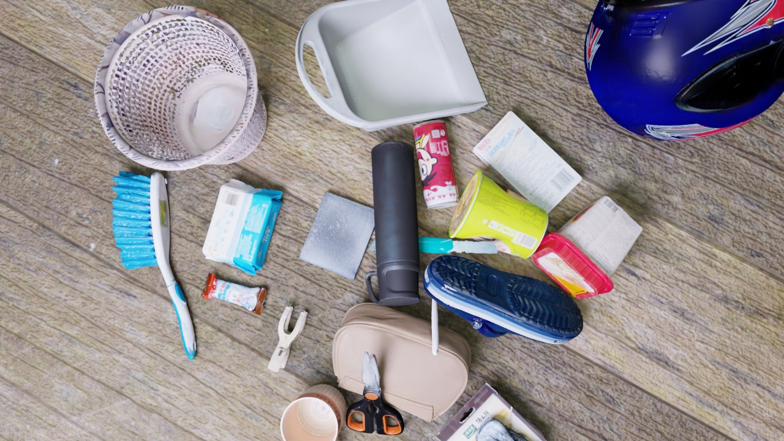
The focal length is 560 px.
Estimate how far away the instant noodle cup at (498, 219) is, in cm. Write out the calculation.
Edges: (458, 200), (540, 242)
Real size parallel to the image plane ≈ 13.9 cm
Size in the image = √((540 − 458)² + (242 − 200)²) = 92 px
Distance = focal length × real size ÷ size in the image = 560 × 13.9 ÷ 92 = 84.6 cm
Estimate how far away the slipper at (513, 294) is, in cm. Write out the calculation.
Edges: (423, 282), (582, 329)
Real size parallel to the image plane ≈ 24.7 cm
Size in the image = √((582 − 423)² + (329 − 282)²) = 166 px
Distance = focal length × real size ÷ size in the image = 560 × 24.7 ÷ 166 = 83.3 cm
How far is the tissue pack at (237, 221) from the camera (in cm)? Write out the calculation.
Edges: (252, 187), (229, 265)
Real size parallel to the image plane ≈ 13.0 cm
Size in the image = √((252 − 229)² + (265 − 187)²) = 81 px
Distance = focal length × real size ÷ size in the image = 560 × 13.0 ÷ 81 = 89.9 cm
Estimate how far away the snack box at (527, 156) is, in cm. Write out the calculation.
Edges: (490, 130), (563, 199)
Real size parallel to the image plane ≈ 15.8 cm
Size in the image = √((563 − 490)² + (199 − 130)²) = 100 px
Distance = focal length × real size ÷ size in the image = 560 × 15.8 ÷ 100 = 88.5 cm
